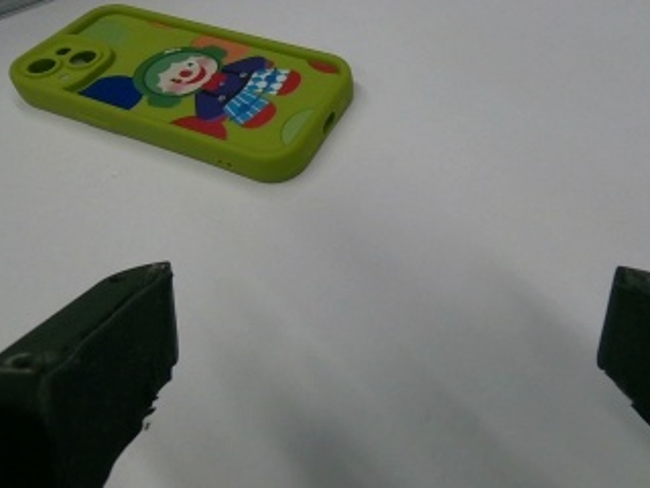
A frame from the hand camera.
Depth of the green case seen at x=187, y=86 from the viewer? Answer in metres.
Close to 0.201 m.
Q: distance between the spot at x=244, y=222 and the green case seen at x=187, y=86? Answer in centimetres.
Just about 7.7 cm.
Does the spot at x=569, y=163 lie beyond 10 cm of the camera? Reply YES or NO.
YES
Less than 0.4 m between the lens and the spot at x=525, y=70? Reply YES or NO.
YES
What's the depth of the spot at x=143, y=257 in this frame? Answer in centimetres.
It's about 16.3 cm away.
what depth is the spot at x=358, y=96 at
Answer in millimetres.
The spot at x=358, y=96 sits about 209 mm away.
